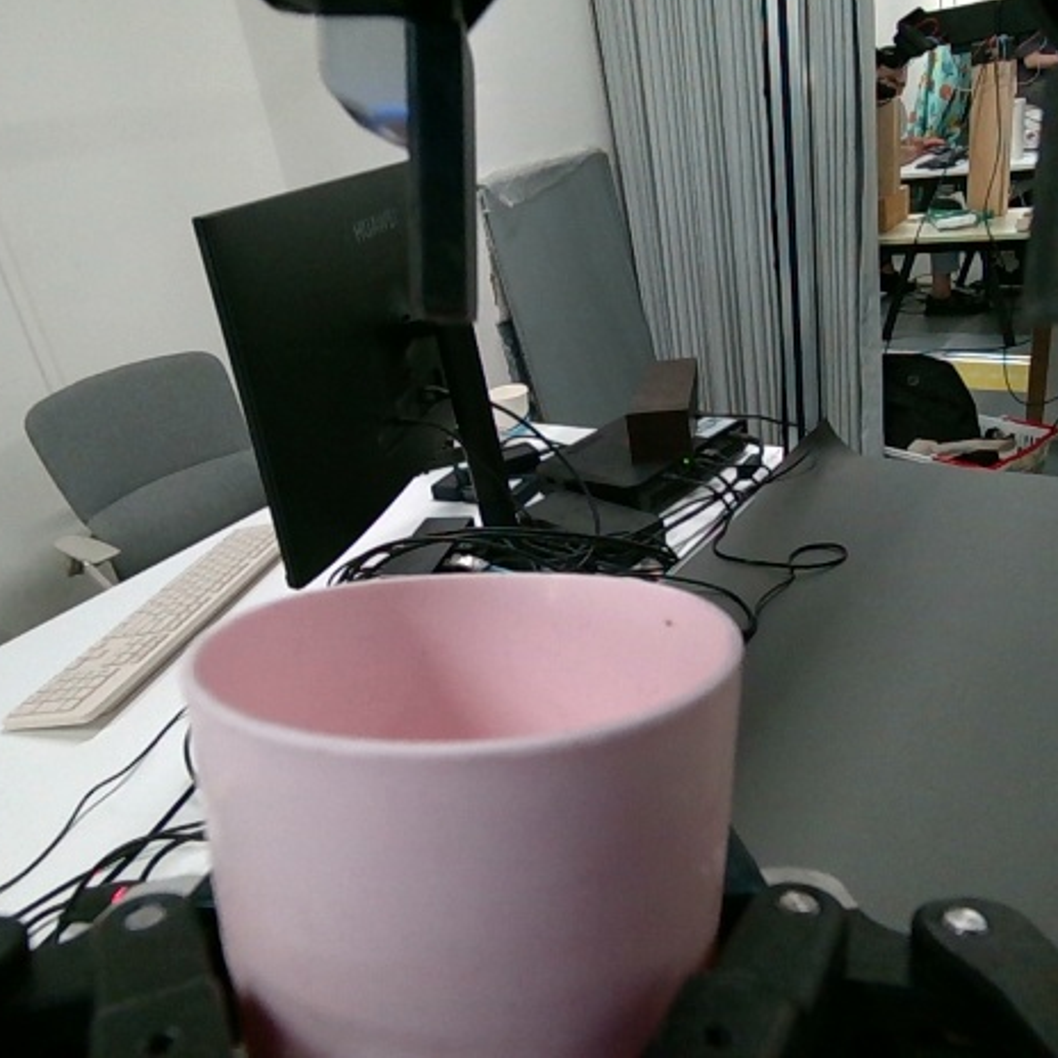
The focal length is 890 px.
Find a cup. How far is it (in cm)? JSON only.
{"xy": [466, 774], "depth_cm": 7.8}
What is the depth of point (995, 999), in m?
0.092
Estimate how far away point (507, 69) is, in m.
2.148
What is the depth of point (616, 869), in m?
0.086
